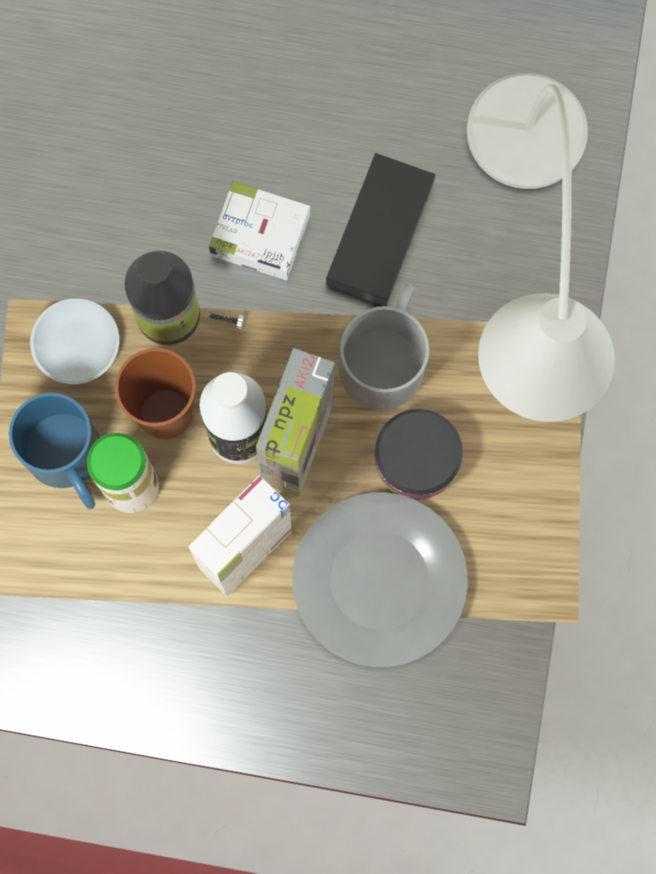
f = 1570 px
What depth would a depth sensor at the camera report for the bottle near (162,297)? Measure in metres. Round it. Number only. 1.5
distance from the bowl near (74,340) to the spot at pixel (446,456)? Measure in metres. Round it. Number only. 0.4
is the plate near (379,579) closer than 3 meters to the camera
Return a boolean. True
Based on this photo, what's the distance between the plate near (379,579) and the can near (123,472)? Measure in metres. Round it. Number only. 0.3
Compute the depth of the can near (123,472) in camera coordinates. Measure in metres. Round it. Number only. 1.4
